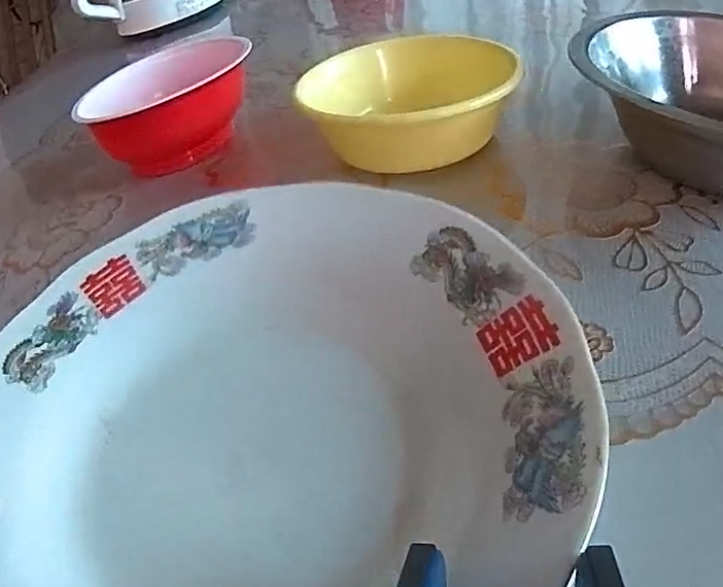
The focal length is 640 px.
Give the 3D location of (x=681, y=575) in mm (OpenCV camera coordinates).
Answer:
(81, 72, 136)

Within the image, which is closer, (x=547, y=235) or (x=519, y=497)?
(x=519, y=497)

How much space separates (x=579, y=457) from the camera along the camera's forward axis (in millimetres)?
128

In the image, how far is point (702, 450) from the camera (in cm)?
16.2

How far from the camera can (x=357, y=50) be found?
33.5 centimetres

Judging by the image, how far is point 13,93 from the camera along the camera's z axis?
25.98 inches

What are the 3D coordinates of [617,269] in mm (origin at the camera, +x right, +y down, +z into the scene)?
(96, -11, 227)

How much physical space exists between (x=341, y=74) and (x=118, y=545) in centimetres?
25.7

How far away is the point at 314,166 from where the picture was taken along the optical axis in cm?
32.9

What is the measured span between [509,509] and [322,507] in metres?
0.06

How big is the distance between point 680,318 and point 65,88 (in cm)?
62.8

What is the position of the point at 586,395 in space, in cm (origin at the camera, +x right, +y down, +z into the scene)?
(5.2, 2.3, 13.9)

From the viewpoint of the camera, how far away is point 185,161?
1.175 feet

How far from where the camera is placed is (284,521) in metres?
0.17

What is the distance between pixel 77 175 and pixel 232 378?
27.3cm

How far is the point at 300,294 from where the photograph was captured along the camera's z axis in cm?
21.6

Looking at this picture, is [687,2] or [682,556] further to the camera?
[687,2]

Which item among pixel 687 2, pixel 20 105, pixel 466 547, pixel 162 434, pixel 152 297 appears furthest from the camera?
pixel 20 105

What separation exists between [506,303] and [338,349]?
5.8 centimetres

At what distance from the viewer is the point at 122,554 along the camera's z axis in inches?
6.46

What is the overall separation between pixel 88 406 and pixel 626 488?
174mm

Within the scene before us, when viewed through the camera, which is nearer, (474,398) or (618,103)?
(474,398)

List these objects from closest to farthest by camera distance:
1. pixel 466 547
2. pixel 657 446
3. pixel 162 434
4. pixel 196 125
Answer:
1. pixel 466 547
2. pixel 657 446
3. pixel 162 434
4. pixel 196 125
